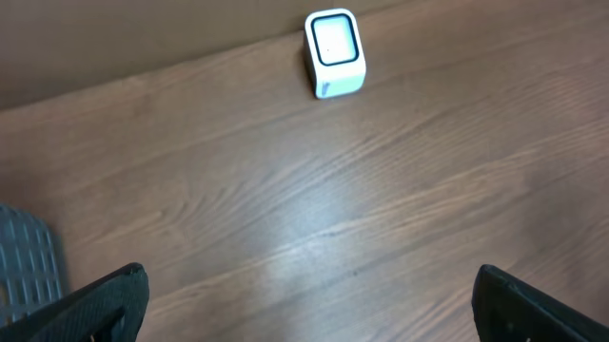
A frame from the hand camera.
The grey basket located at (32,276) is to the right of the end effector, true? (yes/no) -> No.
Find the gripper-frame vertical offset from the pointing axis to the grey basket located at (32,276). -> Down: 19.1 cm.
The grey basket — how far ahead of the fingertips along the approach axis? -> About 19.1 cm.
